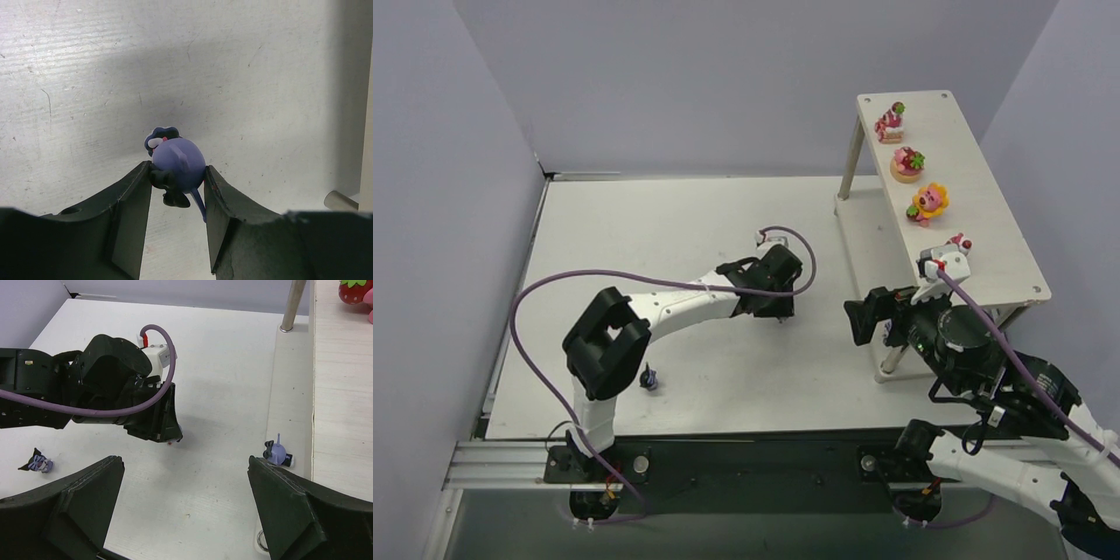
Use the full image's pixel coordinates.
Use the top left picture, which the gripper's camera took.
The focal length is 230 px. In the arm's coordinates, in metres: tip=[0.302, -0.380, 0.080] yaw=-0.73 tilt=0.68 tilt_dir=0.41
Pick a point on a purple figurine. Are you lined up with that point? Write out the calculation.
Purple figurine: at (178, 158)
Going straight down, the gripper lands at: (177, 169)
Offset right in the image ≈ -0.004 m
Offset up in the image ≈ 0.012 m
Image right, in the arm's axes = (cos(yaw), sin(yaw)) = (cos(-0.73), sin(-0.73)) = (0.745, -0.667)
Image up, in the arm's axes = (-sin(yaw), cos(yaw)) = (0.667, 0.745)
Move = offset right × image right + offset up × image up = -0.004 × (0.745, -0.667) + 0.012 × (0.667, 0.745) = (0.005, 0.012) m
Target = tip + move = (0.302, -0.380) + (0.005, 0.012) = (0.307, -0.368) m
Length of the move = √(0.005² + 0.012²) = 0.013 m
Lined up (within 0.02 m)? 0.013 < 0.02, so yes
